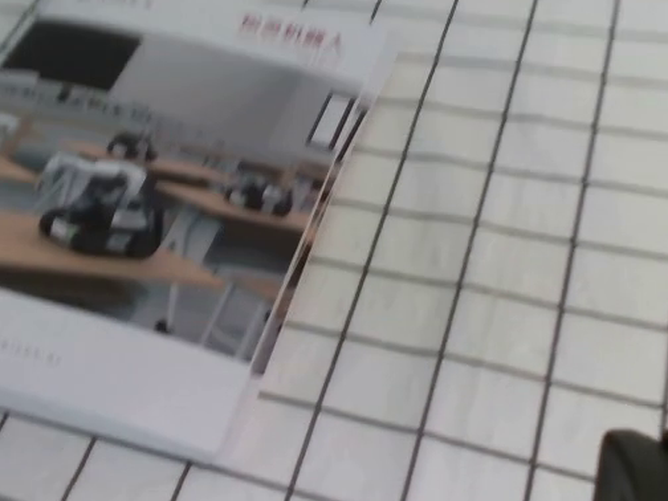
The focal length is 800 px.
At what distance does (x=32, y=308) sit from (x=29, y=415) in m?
0.050

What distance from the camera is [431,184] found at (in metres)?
0.423

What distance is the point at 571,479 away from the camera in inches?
12.83

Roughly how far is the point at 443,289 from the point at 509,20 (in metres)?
0.192

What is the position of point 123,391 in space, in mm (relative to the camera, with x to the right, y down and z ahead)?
(-94, 64, 361)

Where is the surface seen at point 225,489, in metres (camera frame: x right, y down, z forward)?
(-0.046, 0.103, 0.344)

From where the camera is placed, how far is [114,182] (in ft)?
1.383

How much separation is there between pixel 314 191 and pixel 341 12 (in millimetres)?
144

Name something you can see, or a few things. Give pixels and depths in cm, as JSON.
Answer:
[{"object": "book", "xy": [141, 190], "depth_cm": 41.7}]

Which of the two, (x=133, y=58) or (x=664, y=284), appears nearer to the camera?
(x=664, y=284)

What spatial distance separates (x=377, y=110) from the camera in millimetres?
457

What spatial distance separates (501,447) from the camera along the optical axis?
1.106 feet

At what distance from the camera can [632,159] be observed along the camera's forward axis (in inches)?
16.37

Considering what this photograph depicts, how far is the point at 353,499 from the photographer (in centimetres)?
33.4

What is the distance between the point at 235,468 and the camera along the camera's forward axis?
34.9 centimetres

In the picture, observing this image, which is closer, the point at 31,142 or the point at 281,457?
the point at 281,457

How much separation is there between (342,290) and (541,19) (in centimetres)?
21.6
